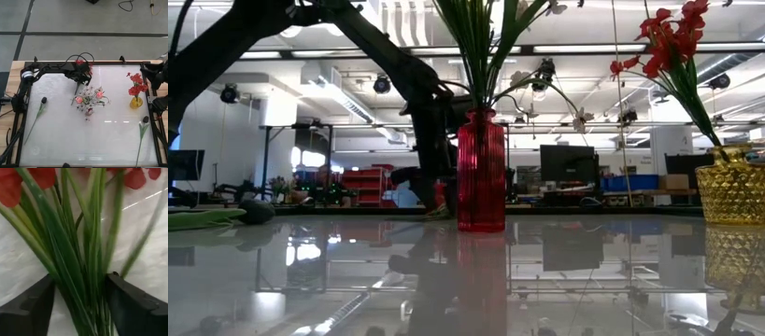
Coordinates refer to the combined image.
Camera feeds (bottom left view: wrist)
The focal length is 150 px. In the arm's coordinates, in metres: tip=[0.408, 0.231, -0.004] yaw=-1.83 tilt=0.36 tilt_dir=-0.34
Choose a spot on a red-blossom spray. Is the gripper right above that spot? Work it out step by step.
Red-blossom spray: pixel (69, 228)
Going straight down, the gripper lands at: (79, 279)
Gap right in the picture ≈ -0.008 m
Gap up in the picture ≈ 0.034 m
Picture right, in the arm's axes = (cos(yaw), sin(yaw)) = (cos(-1.83), sin(-1.83)) = (-0.256, -0.967)
Picture up, in the arm's axes = (-sin(yaw), cos(yaw)) = (0.967, -0.256)
Move = gap right · picture right + gap up · picture up = -0.008 · (-0.256, -0.967) + 0.034 · (0.967, -0.256) = (0.035, -0.001) m
Target = tip + move = (0.408, 0.231) + (0.035, -0.001) = (0.443, 0.230) m
Distance to move = √(0.035² + (-0.001)²) = 0.035 m
Lined up (within 0.02 m)? 0.035 ≥ 0.02, so no
